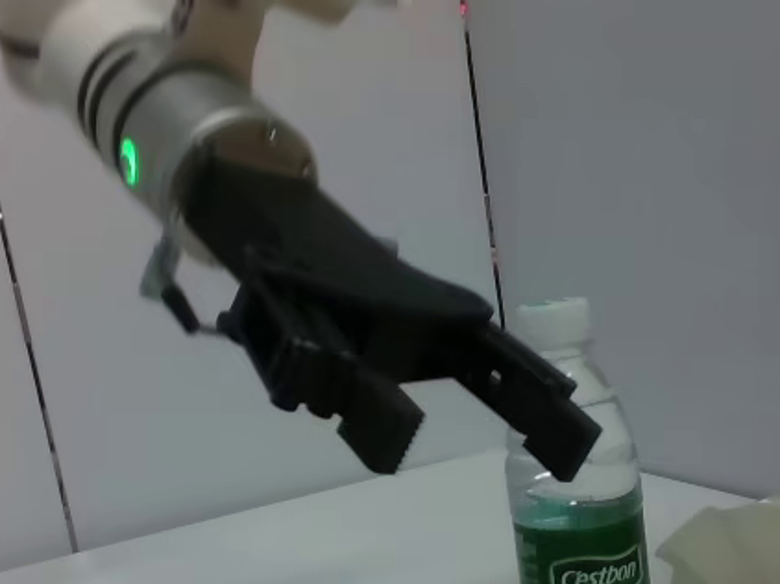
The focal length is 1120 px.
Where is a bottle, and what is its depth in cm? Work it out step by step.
Location: (581, 535)
Endpoints: (510, 505), (643, 490)
Apparent span = sqrt((643 - 510)^2 + (505 - 490)^2) = 134 px
True span ≈ 5.8 cm
Depth = focal length * true span / apparent span = 1120 * 5.8 / 134 = 48.5 cm
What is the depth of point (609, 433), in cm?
48.1
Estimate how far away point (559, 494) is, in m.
0.479
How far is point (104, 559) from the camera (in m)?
0.847
